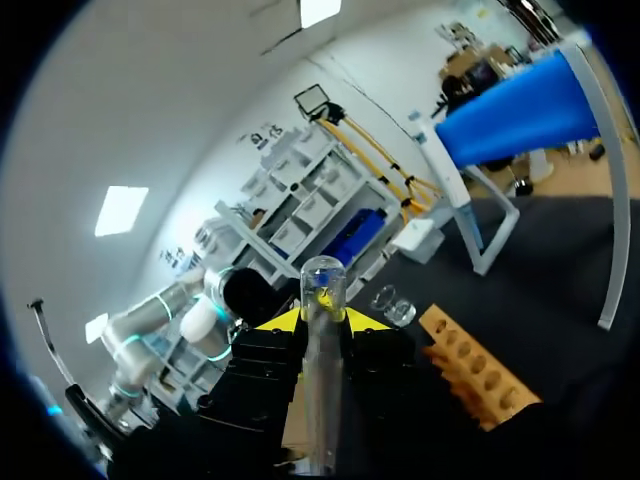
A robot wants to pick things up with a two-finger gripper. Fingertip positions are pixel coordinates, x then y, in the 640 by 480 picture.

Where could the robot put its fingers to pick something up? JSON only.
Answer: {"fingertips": [[379, 319], [404, 290]]}

